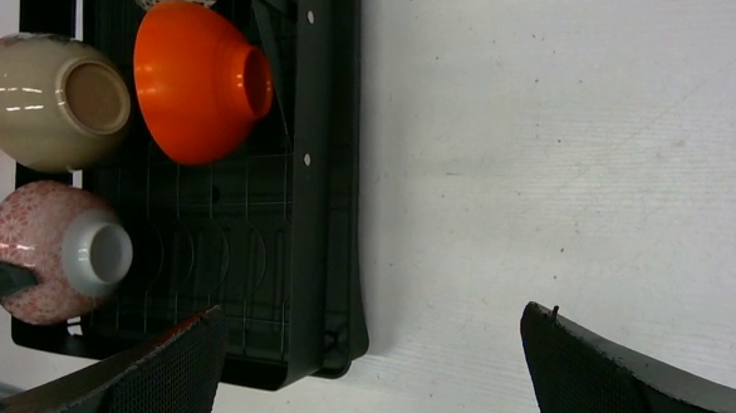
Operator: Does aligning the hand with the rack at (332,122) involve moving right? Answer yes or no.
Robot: No
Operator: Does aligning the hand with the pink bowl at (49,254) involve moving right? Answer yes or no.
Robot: No
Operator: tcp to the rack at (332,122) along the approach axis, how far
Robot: Roughly 8.0 in
